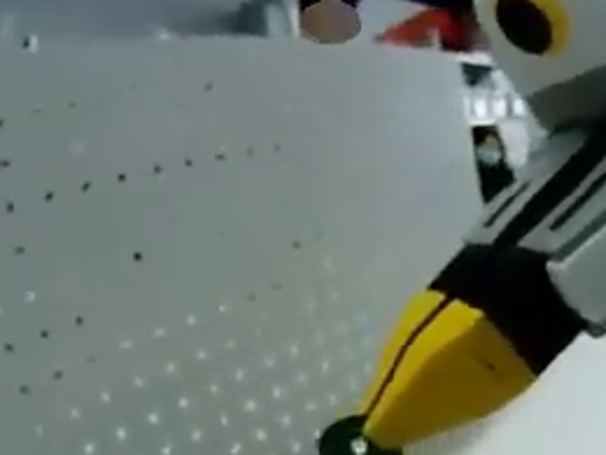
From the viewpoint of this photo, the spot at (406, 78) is 48.0 centimeters away.
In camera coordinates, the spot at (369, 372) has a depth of 43.0 centimeters.
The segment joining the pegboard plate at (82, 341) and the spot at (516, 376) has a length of 26.4 centimeters.
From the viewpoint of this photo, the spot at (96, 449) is 28.2 centimeters away.
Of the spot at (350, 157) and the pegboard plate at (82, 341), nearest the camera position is the pegboard plate at (82, 341).
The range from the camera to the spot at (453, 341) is 11.4 centimeters.
